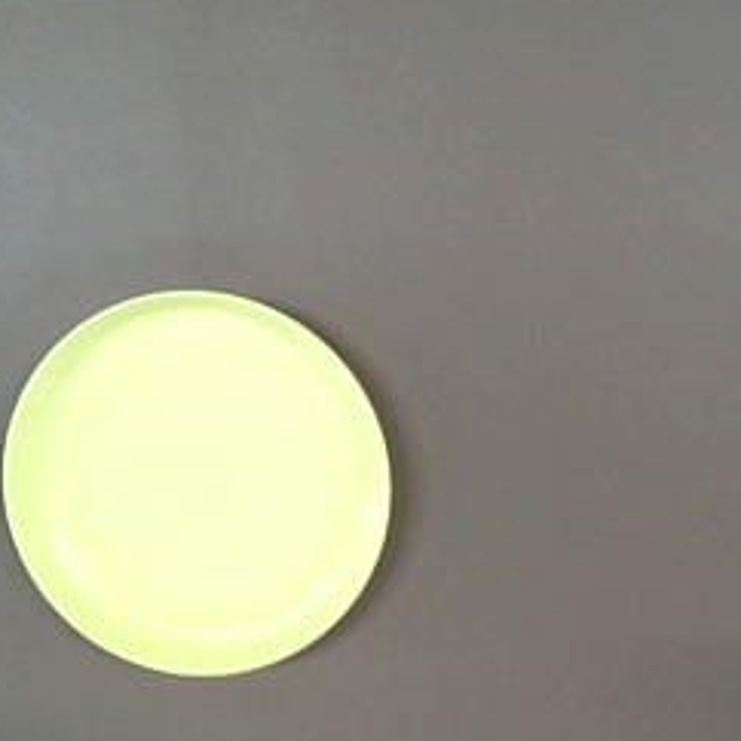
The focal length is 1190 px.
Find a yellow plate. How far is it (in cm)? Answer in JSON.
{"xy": [194, 470], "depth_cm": 56.5}
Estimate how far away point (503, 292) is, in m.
0.552
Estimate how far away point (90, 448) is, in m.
0.566
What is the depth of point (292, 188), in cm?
55.0
